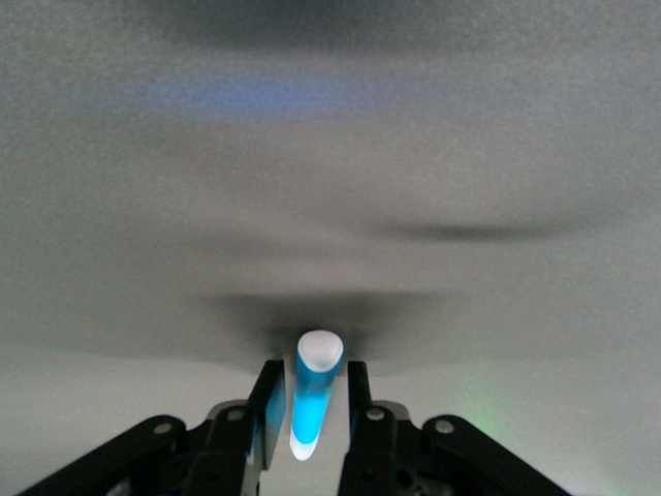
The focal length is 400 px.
Looking through the camera, pixel <177, 135> is about 0.09 metres away.
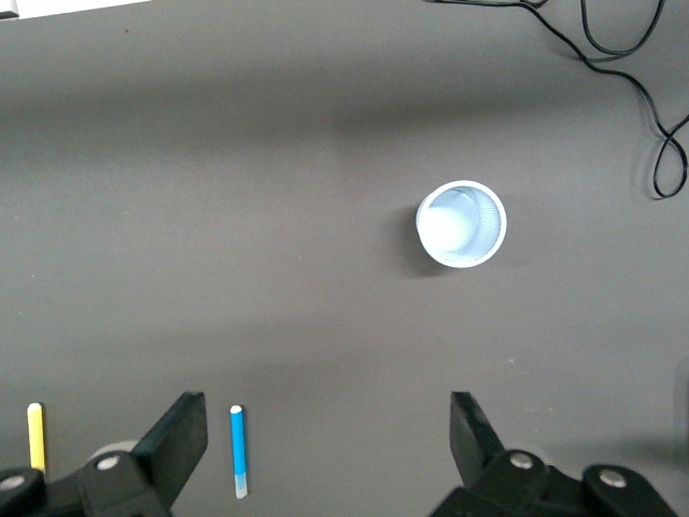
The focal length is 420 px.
Looking through the camera, pixel <464, 201> is about 0.52 metres away.
